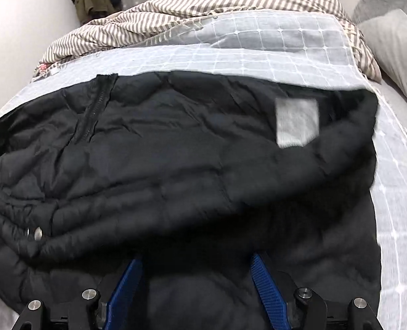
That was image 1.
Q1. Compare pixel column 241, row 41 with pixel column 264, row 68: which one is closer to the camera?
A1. pixel column 264, row 68

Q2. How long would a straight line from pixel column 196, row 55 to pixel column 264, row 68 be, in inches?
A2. 8.7

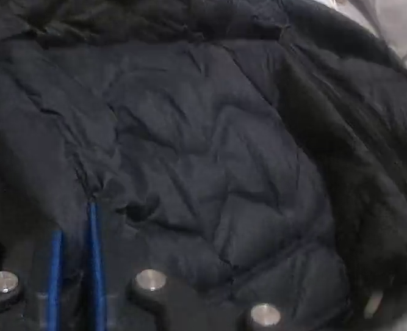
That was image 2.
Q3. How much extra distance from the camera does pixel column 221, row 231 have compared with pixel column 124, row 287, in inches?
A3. 3.8

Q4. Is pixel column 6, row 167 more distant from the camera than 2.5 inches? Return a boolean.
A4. True

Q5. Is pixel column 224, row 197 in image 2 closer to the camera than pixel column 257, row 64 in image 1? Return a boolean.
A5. True

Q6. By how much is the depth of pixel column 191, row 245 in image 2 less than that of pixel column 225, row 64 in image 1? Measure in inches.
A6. 12.9

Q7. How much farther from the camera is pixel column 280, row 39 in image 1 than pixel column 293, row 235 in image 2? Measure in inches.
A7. 13.5

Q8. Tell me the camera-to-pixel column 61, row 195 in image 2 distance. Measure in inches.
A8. 4.9

